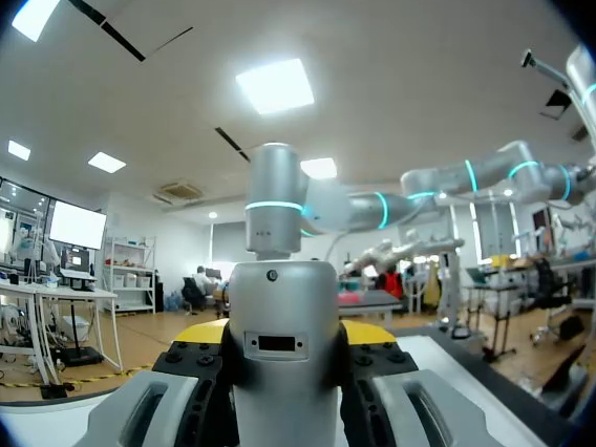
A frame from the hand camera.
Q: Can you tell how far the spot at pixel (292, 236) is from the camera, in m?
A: around 0.354 metres
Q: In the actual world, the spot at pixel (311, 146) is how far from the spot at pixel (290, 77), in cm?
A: around 129.1 centimetres
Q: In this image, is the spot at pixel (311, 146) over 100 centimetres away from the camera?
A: yes
